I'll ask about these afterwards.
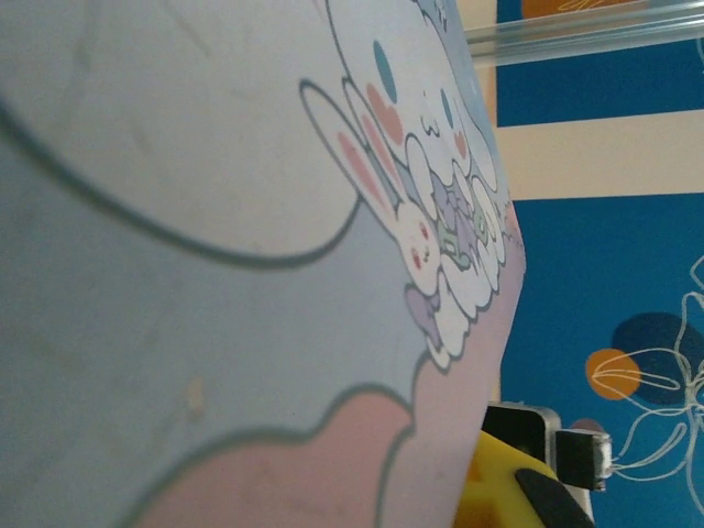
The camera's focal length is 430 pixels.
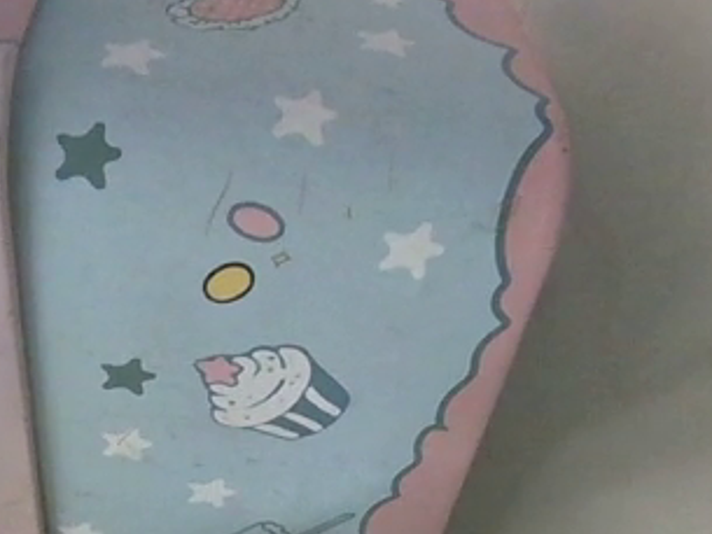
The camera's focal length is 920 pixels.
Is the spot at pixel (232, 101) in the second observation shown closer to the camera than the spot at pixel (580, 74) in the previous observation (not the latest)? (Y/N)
Y
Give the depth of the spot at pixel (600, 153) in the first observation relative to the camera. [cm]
58.1 centimetres
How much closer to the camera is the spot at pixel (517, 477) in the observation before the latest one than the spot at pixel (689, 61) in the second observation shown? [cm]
11.9 centimetres
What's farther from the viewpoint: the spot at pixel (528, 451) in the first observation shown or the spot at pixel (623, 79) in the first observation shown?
the spot at pixel (623, 79) in the first observation shown
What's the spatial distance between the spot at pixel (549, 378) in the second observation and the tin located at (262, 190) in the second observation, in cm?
11.7 centimetres
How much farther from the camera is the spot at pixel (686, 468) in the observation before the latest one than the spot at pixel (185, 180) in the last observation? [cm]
39.9 centimetres
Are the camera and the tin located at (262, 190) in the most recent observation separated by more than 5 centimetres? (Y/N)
Y
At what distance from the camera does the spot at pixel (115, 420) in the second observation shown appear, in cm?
11.1 centimetres
